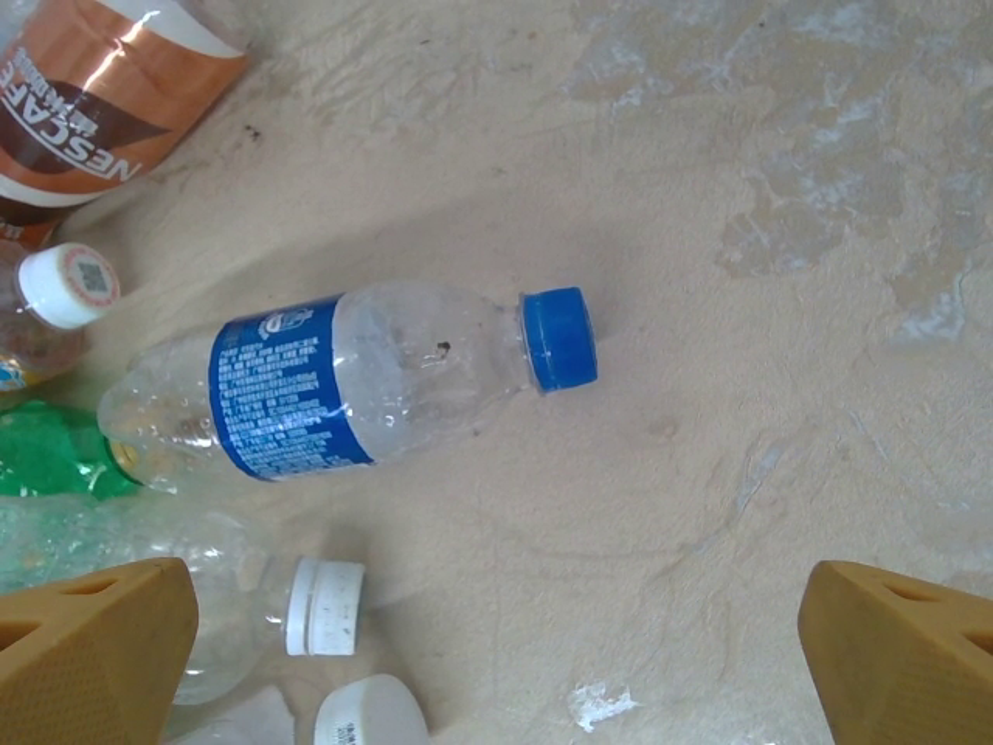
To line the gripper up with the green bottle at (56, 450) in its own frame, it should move 16.8 centimetres to the left and 5.9 centimetres down.
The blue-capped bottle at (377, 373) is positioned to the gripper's left.
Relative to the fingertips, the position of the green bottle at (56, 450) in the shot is higher.
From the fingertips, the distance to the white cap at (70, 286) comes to 21.5 centimetres.
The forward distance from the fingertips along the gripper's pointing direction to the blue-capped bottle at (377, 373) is 8.4 centimetres.
